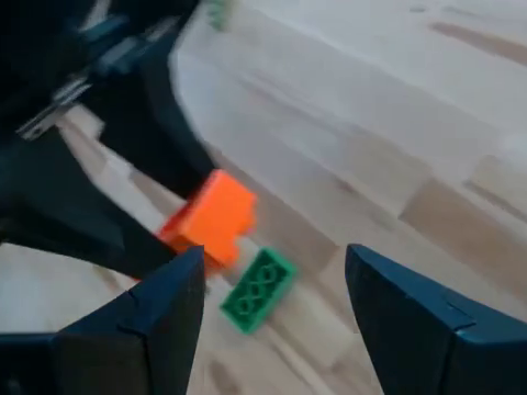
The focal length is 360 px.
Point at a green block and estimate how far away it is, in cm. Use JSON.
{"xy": [253, 300], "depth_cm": 28.5}
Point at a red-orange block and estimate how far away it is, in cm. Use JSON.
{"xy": [213, 219], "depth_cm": 15.6}
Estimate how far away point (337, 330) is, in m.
0.272
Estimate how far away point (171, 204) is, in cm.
36.1
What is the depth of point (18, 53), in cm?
10.4
